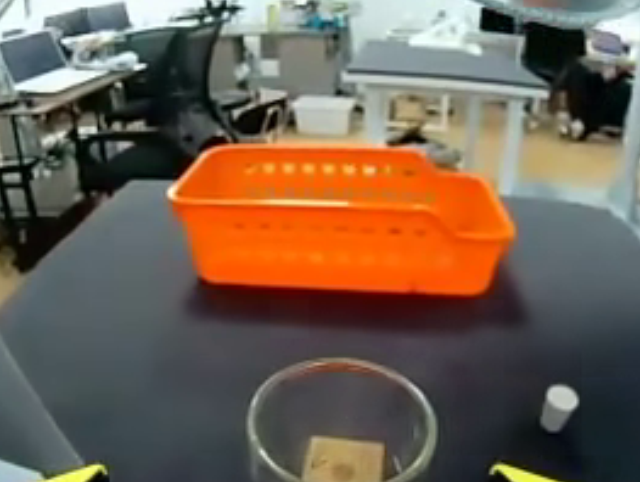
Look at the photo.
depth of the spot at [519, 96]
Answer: about 62.5 inches
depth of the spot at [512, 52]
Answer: about 164.4 inches
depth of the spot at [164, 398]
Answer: about 13.2 inches
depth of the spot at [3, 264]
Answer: about 80.7 inches
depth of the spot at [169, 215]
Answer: about 23.7 inches
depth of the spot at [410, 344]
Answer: about 15.4 inches
